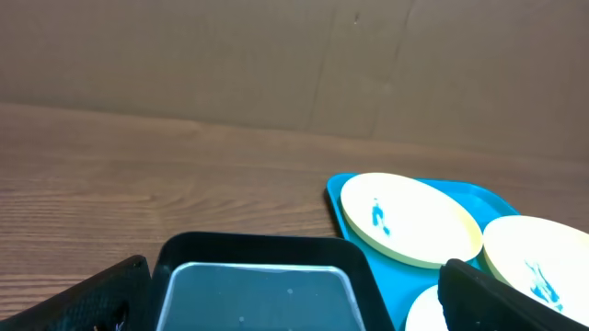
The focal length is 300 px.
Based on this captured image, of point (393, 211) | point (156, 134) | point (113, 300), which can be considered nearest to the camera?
point (113, 300)

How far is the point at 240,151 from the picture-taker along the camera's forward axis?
0.514m

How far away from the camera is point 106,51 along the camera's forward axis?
51.3cm

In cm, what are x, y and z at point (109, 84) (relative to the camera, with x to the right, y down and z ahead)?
(-33.8, -15.0, 54.0)

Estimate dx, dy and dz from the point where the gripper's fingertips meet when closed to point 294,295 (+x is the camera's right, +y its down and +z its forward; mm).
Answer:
(0, 85, 178)

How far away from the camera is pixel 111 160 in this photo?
0.424 m

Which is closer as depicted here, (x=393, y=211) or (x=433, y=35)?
(x=393, y=211)

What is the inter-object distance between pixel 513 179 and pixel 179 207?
0.630 metres

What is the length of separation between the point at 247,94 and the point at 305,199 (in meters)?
0.271

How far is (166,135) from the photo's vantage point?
51.4cm

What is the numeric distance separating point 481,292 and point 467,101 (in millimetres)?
689

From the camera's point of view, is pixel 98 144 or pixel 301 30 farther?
pixel 301 30

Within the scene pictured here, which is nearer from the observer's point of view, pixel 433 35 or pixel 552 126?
pixel 433 35

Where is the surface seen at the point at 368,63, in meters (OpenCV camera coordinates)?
(0.143, -0.201, 0.585)

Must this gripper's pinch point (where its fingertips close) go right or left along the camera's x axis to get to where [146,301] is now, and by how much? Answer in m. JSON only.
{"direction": "left", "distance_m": 0.047}

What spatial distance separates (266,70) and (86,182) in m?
0.348

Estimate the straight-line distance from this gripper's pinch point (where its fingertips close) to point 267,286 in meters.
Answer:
0.199

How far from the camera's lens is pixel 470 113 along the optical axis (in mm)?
670

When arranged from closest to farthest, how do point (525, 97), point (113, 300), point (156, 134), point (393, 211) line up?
point (113, 300), point (393, 211), point (156, 134), point (525, 97)

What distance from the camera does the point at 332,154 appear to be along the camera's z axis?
564 millimetres

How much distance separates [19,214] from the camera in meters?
0.311

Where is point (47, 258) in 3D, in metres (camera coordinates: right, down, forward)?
(-0.228, 0.085, 0.271)

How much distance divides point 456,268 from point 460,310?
0.011 m

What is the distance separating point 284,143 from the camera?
22.41 inches

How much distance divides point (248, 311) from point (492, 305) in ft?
0.723

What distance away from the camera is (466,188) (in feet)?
1.656

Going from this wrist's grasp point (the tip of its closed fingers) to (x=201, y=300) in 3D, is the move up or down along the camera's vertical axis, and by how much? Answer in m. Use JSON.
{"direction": "down", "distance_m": 0.080}
